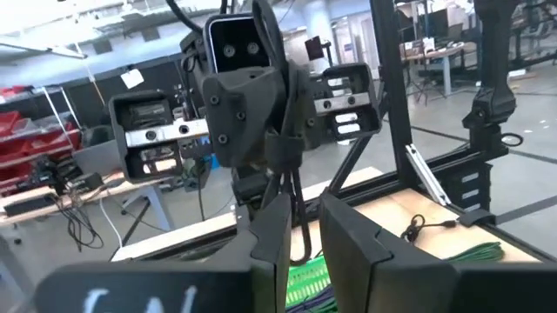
How far off is the green basket located at (308, 276) from whoever took this picture? A rough figure will do. Tell me briefly. Estimated at 437mm.
Quick one: lateral offset from the jaws to the green basket located at (308, 276)? A rough figure will do. Tell me briefly. Looks like 32mm to the right.
